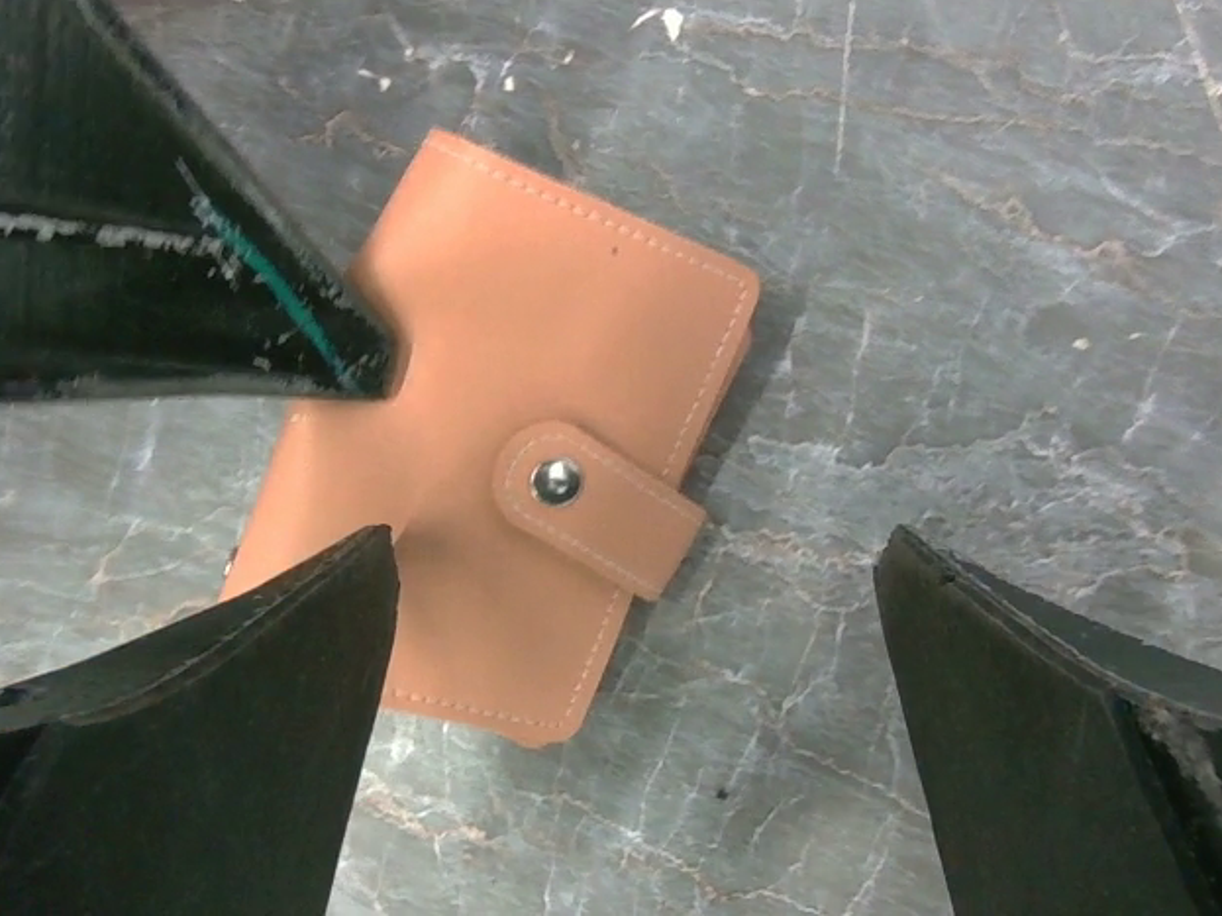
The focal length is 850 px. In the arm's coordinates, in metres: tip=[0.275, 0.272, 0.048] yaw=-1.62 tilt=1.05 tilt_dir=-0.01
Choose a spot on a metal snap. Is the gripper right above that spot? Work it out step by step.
Metal snap: pixel (560, 475)
Going straight down, the gripper lands at: (642, 547)
Error right in the image ≈ -0.015 m
Error up in the image ≈ 0.012 m
Image right, in the arm's axes = (cos(yaw), sin(yaw)) = (cos(-1.62), sin(-1.62)) = (-0.049, -0.999)
Image up, in the arm's axes = (-sin(yaw), cos(yaw)) = (0.999, -0.049)
Move = error right × image right + error up × image up = -0.015 × (-0.049, -0.999) + 0.012 × (0.999, -0.049) = (0.013, 0.014) m
Goal = tip + move = (0.275, 0.272) + (0.013, 0.014) = (0.288, 0.286) m
Distance to move = √(0.013² + 0.014²) = 0.019 m
Lined up (within 0.02 m)? 0.019 < 0.02, so yes
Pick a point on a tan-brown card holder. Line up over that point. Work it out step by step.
Tan-brown card holder: pixel (571, 316)
Going straight down, the gripper lands at: (642, 547)
Error right in the image ≈ -0.011 m
Error up in the image ≈ 0.041 m
Image right, in the arm's axes = (cos(yaw), sin(yaw)) = (cos(-1.62), sin(-1.62)) = (-0.049, -0.999)
Image up, in the arm's axes = (-sin(yaw), cos(yaw)) = (0.999, -0.049)
Move = error right × image right + error up × image up = -0.011 × (-0.049, -0.999) + 0.041 × (0.999, -0.049) = (0.041, 0.009) m
Goal = tip + move = (0.275, 0.272) + (0.041, 0.009) = (0.316, 0.281) m
Distance to move = √(0.041² + 0.009²) = 0.042 m
Lined up already (within 0.02 m)? 0.042 ≥ 0.02, so no
